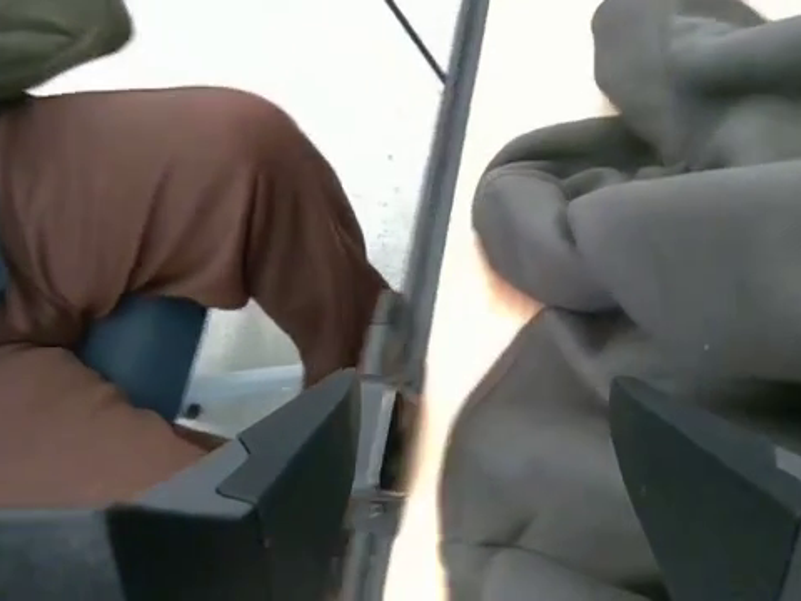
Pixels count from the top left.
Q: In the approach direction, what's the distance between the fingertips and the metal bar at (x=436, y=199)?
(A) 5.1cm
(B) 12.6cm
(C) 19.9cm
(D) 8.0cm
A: (C)
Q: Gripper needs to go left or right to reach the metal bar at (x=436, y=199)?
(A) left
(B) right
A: (A)
